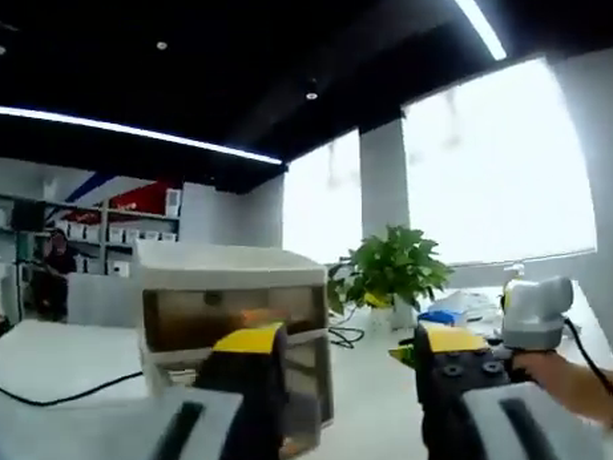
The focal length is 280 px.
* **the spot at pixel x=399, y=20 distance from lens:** 165 cm.
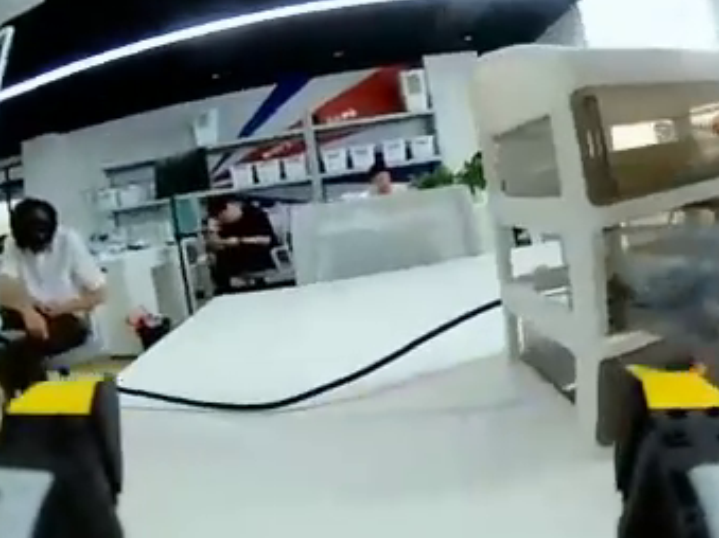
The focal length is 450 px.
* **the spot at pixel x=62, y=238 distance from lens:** 176 cm.
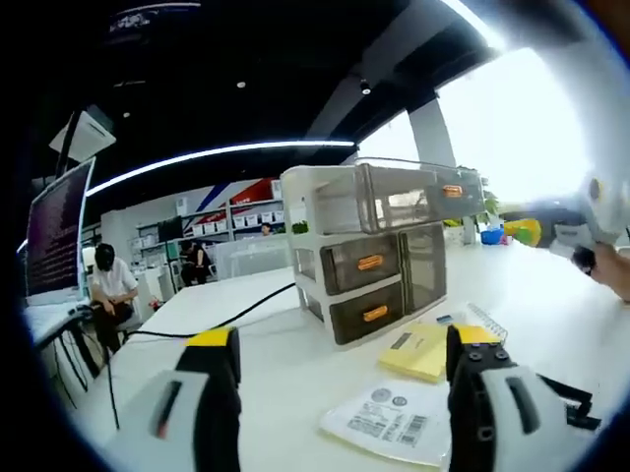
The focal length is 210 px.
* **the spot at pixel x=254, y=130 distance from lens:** 296 cm.
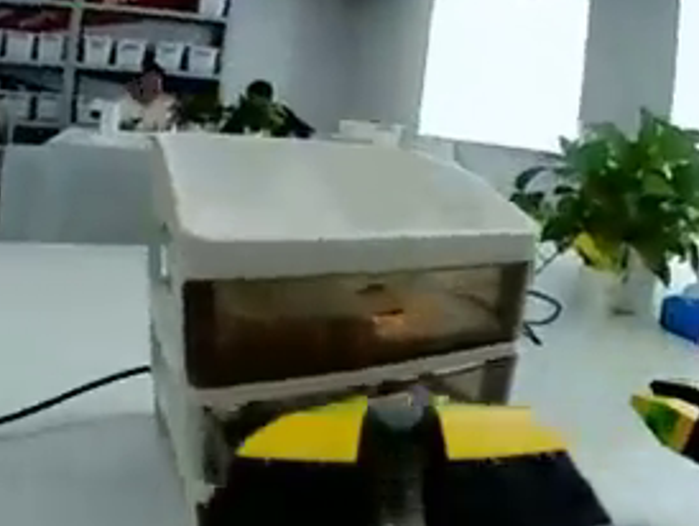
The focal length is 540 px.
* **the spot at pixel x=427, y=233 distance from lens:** 30 cm.
